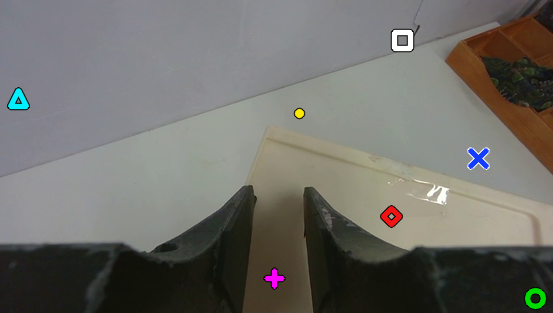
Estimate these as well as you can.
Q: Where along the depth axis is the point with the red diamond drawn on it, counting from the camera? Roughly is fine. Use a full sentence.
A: The z-distance from the camera to the point with the red diamond drawn on it is 15 centimeters.
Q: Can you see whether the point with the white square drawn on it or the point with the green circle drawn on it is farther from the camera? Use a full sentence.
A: Given the point with the white square drawn on it and the point with the green circle drawn on it, the farther one from the lens is the point with the white square drawn on it.
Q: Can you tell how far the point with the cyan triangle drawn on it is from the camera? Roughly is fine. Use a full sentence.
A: From the viewpoint of this photo, the point with the cyan triangle drawn on it is 30 centimeters away.
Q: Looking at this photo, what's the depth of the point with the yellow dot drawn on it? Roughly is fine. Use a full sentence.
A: The point with the yellow dot drawn on it sits 46 centimeters from the camera.
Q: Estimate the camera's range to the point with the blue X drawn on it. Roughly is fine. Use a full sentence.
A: The point with the blue X drawn on it has a depth from the camera of 44 centimeters.
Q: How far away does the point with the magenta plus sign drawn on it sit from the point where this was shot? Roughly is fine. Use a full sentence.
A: Looking through the camera, the point with the magenta plus sign drawn on it is about 13 centimeters away.
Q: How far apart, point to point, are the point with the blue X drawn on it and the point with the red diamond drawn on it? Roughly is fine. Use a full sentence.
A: The distance of the point with the blue X drawn on it from the point with the red diamond drawn on it is about 38 centimeters.
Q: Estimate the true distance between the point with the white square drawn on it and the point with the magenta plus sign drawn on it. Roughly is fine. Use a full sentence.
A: The vector from the point with the white square drawn on it to the point with the magenta plus sign drawn on it has a length of 51 centimeters.
